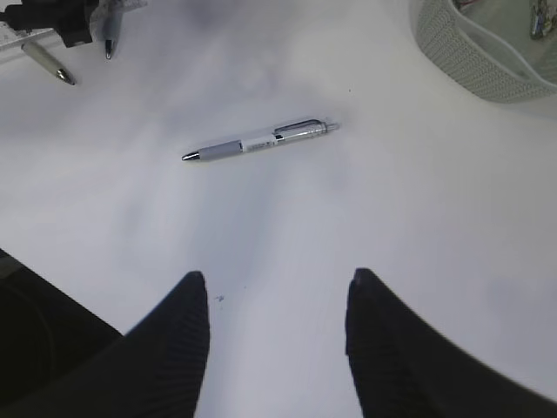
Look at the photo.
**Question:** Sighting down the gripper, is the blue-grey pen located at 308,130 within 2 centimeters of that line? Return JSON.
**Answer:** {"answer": false}

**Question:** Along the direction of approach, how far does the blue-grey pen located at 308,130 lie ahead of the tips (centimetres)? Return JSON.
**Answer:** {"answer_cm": 28.8}

